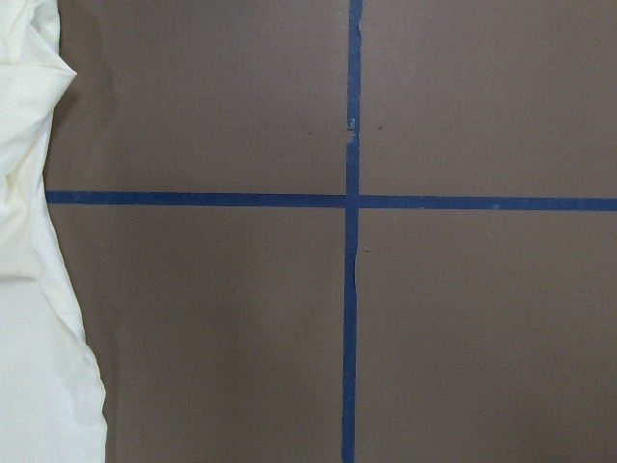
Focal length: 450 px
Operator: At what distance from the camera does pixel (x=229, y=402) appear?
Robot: 33.4 centimeters.
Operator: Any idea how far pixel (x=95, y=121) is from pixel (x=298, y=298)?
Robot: 20.3 centimeters.
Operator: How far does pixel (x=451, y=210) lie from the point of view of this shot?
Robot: 34.4 centimeters.
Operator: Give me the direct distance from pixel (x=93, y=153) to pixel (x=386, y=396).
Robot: 28.8 centimeters.
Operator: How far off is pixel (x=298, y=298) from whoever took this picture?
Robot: 33.8 centimeters.
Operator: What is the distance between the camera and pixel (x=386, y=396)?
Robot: 33.8 centimeters.
